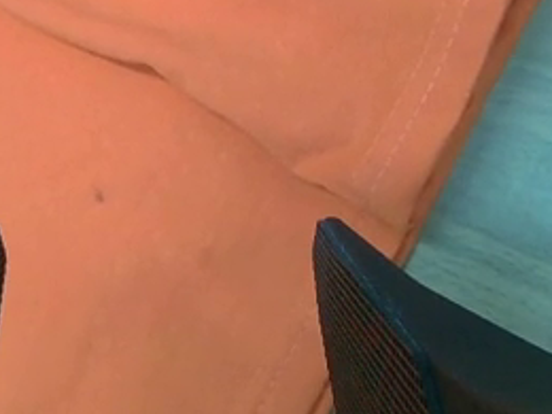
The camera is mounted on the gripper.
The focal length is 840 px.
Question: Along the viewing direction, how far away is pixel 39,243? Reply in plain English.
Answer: The depth of pixel 39,243 is 26.5 cm.

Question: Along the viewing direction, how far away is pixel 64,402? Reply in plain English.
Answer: The depth of pixel 64,402 is 25.8 cm.

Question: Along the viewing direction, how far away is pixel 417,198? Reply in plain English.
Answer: The depth of pixel 417,198 is 22.9 cm.

